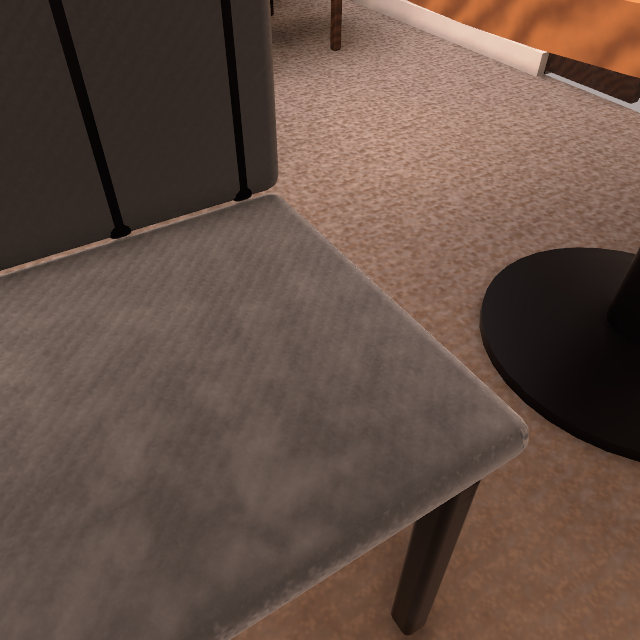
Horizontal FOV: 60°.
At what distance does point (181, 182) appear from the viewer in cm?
61.4

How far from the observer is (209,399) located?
0.46 meters

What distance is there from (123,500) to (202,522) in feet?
0.20

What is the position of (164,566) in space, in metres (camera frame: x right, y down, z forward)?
(-0.100, 0.158, 0.357)

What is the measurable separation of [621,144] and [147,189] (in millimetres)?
1743

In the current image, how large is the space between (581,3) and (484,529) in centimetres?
72.9

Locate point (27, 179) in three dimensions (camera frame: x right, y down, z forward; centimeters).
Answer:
(-27.6, -13.3, 52.5)

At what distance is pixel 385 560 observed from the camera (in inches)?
32.34

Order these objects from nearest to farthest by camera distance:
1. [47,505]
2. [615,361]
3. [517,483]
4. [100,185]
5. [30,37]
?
[47,505] → [30,37] → [100,185] → [517,483] → [615,361]

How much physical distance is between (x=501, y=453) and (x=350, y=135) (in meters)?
1.59

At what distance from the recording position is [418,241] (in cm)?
141.2

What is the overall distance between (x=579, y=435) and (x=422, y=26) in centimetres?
235.4

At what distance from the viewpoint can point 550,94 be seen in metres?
2.12

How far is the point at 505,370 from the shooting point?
1063 millimetres

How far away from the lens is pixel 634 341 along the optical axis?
1.07 meters

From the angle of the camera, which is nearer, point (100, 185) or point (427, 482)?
point (427, 482)

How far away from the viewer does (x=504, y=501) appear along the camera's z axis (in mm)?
892

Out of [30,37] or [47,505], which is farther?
[30,37]

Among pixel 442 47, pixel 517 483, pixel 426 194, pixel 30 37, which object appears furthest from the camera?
pixel 442 47

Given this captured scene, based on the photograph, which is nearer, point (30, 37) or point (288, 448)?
point (288, 448)

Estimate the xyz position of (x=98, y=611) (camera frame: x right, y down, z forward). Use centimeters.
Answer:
(-13.4, 17.7, 33.7)

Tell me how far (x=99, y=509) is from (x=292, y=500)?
5.26 inches

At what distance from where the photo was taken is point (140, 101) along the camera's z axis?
0.54 meters
